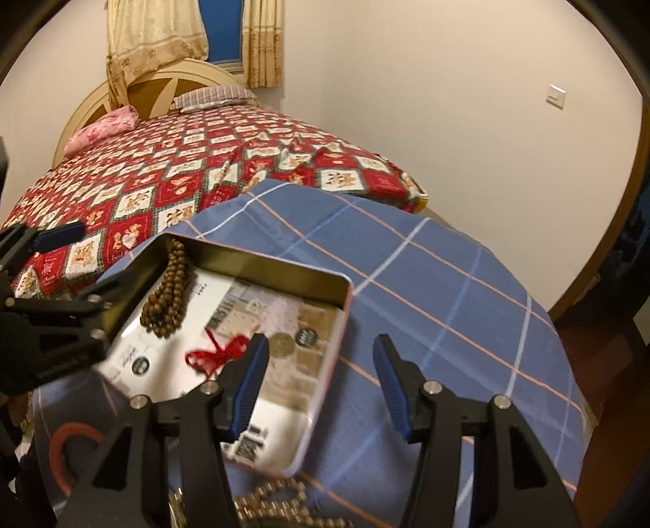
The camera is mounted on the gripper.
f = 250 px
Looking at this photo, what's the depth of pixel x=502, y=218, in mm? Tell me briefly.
Pixel x=502, y=218 appears at a camera distance of 962mm.
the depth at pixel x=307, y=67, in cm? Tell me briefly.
Along the camera's viewing axis, pixel x=307, y=67 is 170.3cm out.
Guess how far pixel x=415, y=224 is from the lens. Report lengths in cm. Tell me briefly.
In camera coordinates, pixel x=415, y=224 has a depth of 32.4cm.
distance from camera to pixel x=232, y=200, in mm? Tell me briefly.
The z-distance from the camera to pixel x=232, y=200 is 315mm.
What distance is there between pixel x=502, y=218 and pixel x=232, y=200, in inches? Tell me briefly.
The direct distance between pixel x=502, y=218 and pixel x=232, y=200 works out to 48.7in.
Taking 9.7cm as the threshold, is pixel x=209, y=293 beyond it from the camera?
Yes
